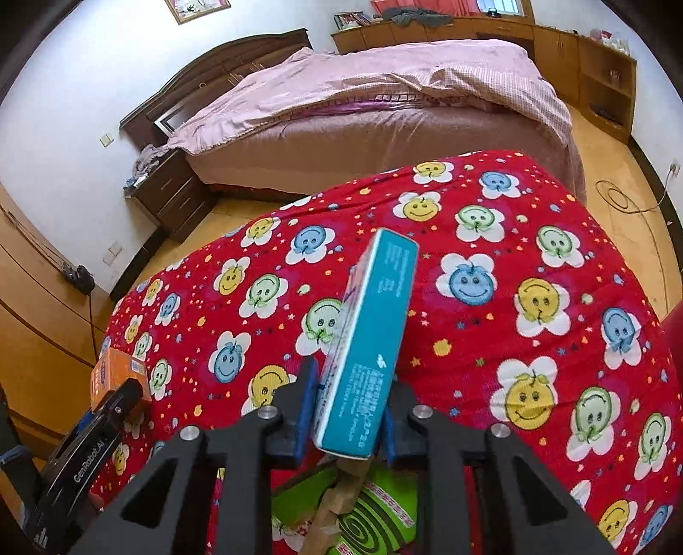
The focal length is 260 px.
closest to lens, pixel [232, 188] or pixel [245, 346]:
pixel [245, 346]
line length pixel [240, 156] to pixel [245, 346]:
1176 millimeters
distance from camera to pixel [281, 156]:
902 millimeters
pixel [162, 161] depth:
1177 millimeters
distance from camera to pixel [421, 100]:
520 millimeters
